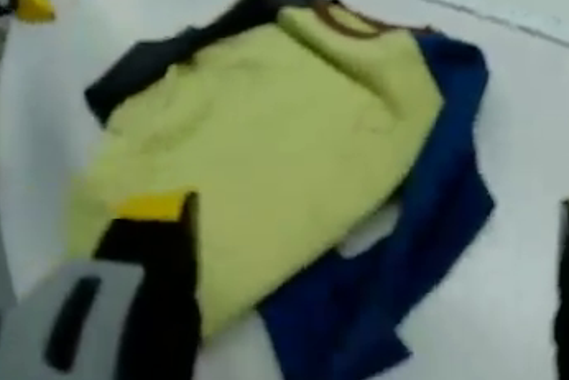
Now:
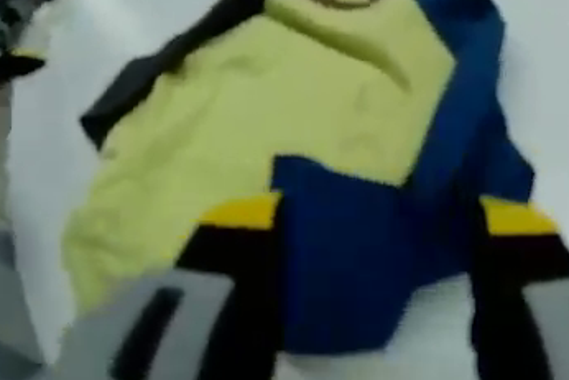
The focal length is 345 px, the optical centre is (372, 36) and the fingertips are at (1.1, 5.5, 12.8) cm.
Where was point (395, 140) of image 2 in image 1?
[384, 162]
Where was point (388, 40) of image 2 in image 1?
[388, 72]
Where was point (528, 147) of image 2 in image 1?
[494, 183]
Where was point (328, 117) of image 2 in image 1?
[327, 133]
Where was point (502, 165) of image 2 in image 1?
[471, 195]
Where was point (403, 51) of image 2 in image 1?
[400, 85]
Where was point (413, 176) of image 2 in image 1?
[400, 194]
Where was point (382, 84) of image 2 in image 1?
[378, 111]
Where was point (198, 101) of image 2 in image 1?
[207, 96]
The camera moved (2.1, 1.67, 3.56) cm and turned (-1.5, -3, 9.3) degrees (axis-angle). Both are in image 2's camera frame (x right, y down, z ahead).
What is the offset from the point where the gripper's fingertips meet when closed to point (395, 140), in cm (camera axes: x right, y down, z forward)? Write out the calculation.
Match in image 1: (384, 162)
Lens distortion: too large to triangulate
Depth by eye ≈ 19.6 cm
Right of the camera ≈ 1.4 cm
Down from the camera ≈ 6.1 cm
Offset = (right, down, depth) - fingertips = (1.4, 6.1, 19.6) - (1.1, 5.5, 12.8) = (0.3, 0.6, 6.8) cm
If I closed now, would that point be between the fingertips? no
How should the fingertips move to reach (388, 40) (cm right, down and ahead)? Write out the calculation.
Match in image 1: (388, 72)
Lens distortion: small
With the camera's turn undone = (388, 72) rotated by (1.5, 3, -9.3) degrees = (411, 59)
Shift in x = 411 - 388 = 23 px
Pixels from centre = 411 - 372 = 39 px
Depth = (focal length * move right - pixels from centre * move ahead) / shift = (345 * 2.1 - 39 * 3.56) / 23 = (724.5 - 138.84) / 23 = 585.66 / 23 = 25.5 cm
Right of the camera = (x - centre x) * depth / focal length = (388 - 372) * 25.5 / 345 = 1.2 cm
Down from the camera = (y - centre y) * depth / focal length = (40 - 36) * 25.5 / 345 = 0.3 cm
Offset = (right, down, depth) - fingertips = (1.2, 0.3, 25.5) - (1.1, 5.5, 12.8) = (0.1, -5.2, 12.7) cm
If I closed now, would that point be between the fingertips? no
